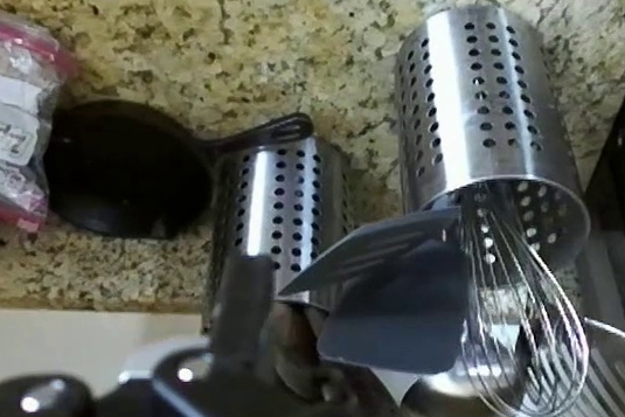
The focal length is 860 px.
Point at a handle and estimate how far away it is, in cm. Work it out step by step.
Pixel: (283, 130)
Endpoints: (208, 151), (312, 122)
Span in pixels = sqrt((312 - 208)^2 + (151 - 122)^2) = 108 px
Real span: about 9.4 cm
Depth = focal length * real span / span in pixels = 860 * 9.4 / 108 = 74.9 cm
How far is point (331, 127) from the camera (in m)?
0.724
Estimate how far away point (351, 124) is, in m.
0.721
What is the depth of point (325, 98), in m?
0.699
